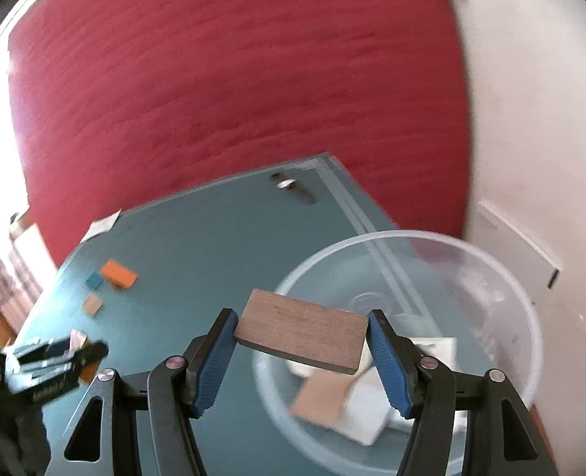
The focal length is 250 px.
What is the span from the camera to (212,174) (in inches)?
25.80

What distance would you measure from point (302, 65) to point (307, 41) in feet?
0.237

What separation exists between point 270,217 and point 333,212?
0.102 m

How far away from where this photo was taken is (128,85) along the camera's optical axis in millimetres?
490

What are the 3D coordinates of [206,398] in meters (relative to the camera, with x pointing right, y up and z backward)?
(-0.029, -0.052, -0.067)

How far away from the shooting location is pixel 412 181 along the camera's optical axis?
2.298 ft

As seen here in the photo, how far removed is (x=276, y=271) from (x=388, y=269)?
126 millimetres

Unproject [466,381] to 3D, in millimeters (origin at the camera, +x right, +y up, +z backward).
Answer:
(60, -49, -61)

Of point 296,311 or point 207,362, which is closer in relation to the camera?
point 207,362

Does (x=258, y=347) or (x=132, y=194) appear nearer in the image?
(x=258, y=347)

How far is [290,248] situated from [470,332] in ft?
0.753

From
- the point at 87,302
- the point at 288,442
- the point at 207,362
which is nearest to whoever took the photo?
the point at 207,362

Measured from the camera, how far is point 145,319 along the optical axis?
0.259 m

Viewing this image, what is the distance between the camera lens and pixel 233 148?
62.6 centimetres

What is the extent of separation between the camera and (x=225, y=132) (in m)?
0.603

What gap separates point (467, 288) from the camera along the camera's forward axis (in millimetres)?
200

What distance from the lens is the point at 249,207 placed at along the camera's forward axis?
45.2cm

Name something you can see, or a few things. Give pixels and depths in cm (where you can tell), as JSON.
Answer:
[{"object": "brown wooden block", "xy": [304, 331], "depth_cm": 10.8}, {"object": "clear plastic bowl", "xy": [515, 293]}]
